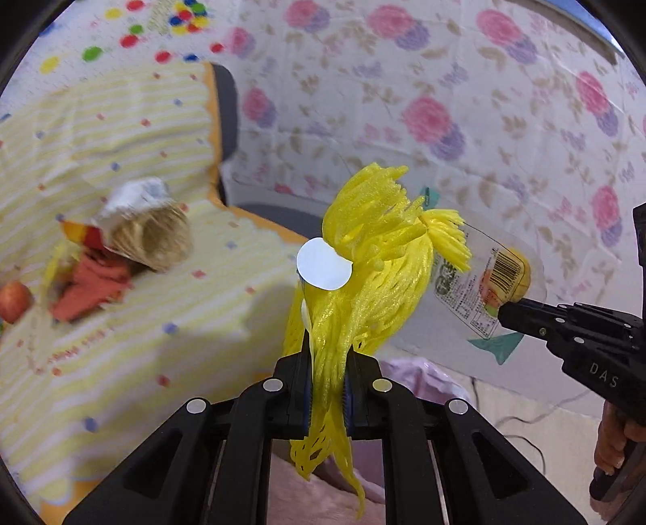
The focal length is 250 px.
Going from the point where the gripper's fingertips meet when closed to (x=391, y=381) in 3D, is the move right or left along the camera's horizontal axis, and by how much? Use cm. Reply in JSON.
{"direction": "right", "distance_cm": 2.3}

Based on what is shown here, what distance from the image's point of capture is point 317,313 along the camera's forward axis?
10.1 centimetres

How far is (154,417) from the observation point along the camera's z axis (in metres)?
0.144

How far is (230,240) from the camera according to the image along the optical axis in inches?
14.36

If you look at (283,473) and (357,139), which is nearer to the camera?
(283,473)

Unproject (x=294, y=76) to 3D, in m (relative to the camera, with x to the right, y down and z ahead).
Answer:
(-0.083, -0.531, 0.509)

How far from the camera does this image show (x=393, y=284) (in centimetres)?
11.3

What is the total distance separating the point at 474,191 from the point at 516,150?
0.482 ft

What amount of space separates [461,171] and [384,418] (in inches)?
21.63

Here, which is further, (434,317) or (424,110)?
(434,317)

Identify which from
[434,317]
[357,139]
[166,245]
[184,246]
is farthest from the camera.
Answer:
[434,317]

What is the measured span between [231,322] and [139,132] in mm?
391

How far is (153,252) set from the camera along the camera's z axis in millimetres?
262

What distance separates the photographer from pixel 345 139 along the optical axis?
54.9 cm

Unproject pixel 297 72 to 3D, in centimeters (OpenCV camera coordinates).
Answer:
(-7.4, -53.9, 49.6)

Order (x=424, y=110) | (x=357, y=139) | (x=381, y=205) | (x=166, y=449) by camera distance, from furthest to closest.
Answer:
(x=357, y=139)
(x=424, y=110)
(x=381, y=205)
(x=166, y=449)

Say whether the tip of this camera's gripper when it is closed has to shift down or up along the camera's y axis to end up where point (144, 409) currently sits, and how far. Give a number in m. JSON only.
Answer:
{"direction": "down", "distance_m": 0.076}

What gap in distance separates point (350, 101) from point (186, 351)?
0.597 metres

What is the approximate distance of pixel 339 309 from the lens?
10.4cm

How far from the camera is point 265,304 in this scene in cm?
25.8

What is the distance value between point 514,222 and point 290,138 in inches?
24.16

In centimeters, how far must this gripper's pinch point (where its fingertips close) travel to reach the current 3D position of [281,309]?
13.3

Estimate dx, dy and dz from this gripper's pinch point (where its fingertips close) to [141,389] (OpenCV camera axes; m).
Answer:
(-0.155, 0.062, 0.021)

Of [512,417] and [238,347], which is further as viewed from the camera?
[512,417]

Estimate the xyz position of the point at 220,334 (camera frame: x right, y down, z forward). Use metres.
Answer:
(-0.099, 0.056, 0.217)

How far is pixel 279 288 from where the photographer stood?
0.280 metres

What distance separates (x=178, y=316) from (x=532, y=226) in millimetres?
673
